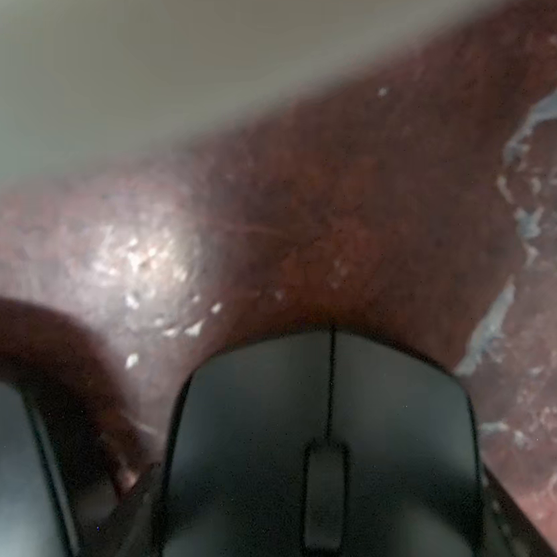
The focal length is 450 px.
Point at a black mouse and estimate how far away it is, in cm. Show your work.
Position in the image: (319, 509)
Endpoints: (163, 482), (480, 482)
Size in pixels = 480 − 163 = 317 px
True size ≈ 5.5 cm
Depth = focal length × true size ÷ size in pixels = 450 × 5.5 ÷ 317 = 7.8 cm
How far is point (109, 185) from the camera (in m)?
0.082
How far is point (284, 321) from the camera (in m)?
0.090
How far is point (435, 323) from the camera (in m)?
0.090
